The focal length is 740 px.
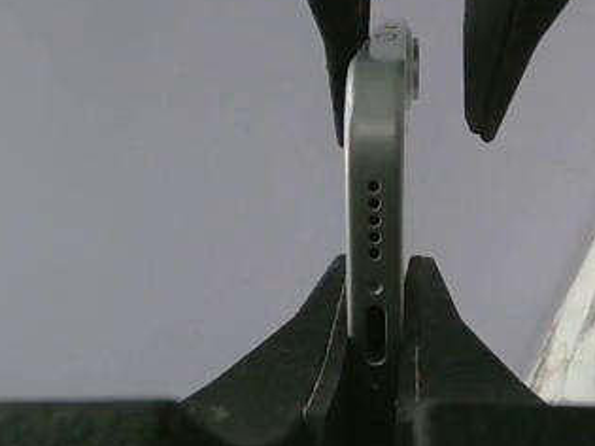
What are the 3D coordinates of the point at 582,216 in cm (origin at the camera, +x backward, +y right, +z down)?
(-73.9, 29.7, -0.6)

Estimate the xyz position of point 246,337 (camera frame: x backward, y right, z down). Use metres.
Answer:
(-0.837, -0.052, 0.124)

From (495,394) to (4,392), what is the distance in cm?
90.6

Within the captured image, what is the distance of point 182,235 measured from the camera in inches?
31.88

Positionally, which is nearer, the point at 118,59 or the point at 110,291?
the point at 118,59

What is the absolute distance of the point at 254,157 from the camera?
2.532 feet

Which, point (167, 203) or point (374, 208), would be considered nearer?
point (374, 208)

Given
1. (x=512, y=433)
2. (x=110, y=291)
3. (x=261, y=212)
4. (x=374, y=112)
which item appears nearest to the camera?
(x=512, y=433)

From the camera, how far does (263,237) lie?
31.40 inches

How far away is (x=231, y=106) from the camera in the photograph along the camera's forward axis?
75.8cm

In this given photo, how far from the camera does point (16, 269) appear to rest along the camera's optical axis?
0.849 m

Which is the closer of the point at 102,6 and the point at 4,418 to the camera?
the point at 4,418

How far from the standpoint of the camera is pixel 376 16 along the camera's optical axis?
70.9cm

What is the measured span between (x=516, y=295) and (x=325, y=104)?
0.288 metres

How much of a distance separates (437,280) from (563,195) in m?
0.661

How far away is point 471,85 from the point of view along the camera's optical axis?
0.547 ft

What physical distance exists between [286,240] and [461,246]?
185 millimetres

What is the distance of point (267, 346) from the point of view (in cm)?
9.9

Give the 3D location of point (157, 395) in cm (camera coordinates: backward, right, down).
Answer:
(-87.5, -15.2, 19.2)

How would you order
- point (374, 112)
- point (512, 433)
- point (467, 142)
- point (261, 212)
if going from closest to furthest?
point (512, 433), point (374, 112), point (467, 142), point (261, 212)

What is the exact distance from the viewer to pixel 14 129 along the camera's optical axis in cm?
80.0

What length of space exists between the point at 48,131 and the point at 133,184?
0.098 metres
